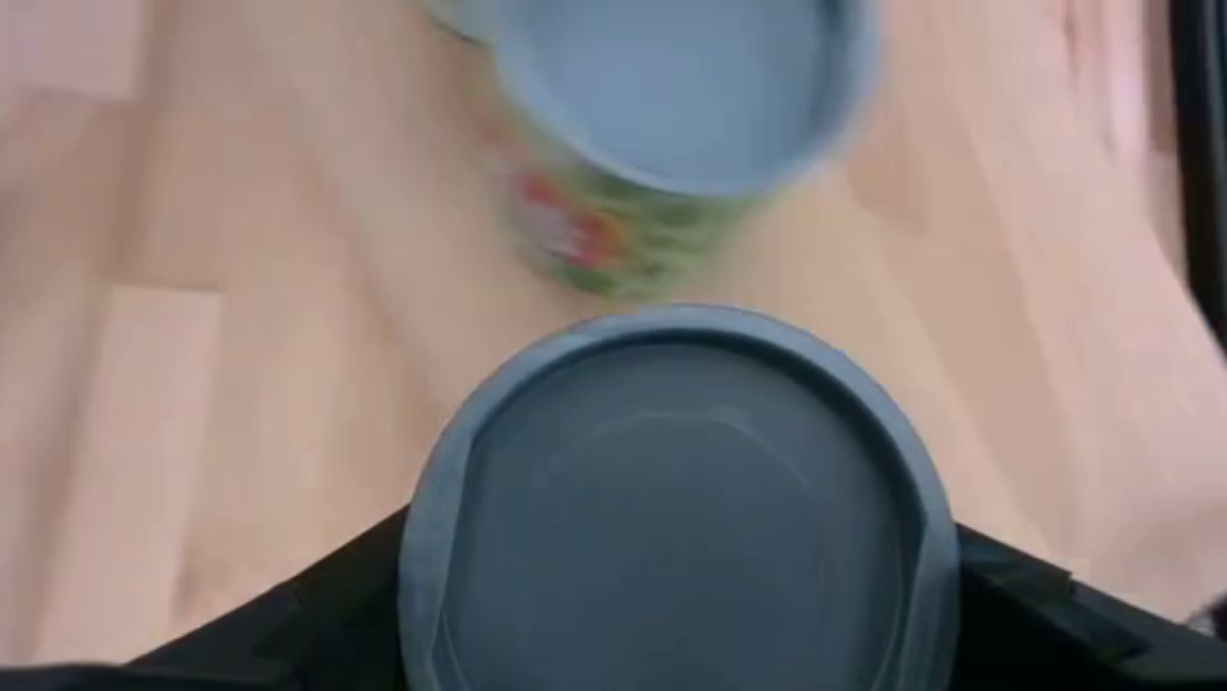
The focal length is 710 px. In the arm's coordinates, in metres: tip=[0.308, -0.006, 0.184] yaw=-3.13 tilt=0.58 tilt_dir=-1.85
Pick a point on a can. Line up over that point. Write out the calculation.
Can: pixel (681, 572)
Going straight down, the gripper lands at: (663, 517)
Error right in the image ≈ -0.004 m
Error up in the image ≈ -0.007 m
Image right, in the arm's axes = (cos(yaw), sin(yaw)) = (cos(-3.13), sin(-3.13)) = (-1.000, -0.012)
Image up, in the arm's axes = (-sin(yaw), cos(yaw)) = (0.012, -1.000)
Move = error right × image right + error up × image up = -0.004 × (-1.000, -0.012) + (-0.007) × (0.012, -1.000) = (0.004, 0.007) m
Target = tip + move = (0.308, -0.006) + (0.004, 0.007) = (0.312, 0.001) m
Distance to move = √(0.004² + 0.007²) = 0.008 m
Lined up to begin with (within 0.02 m)? 0.008 < 0.02, so yes
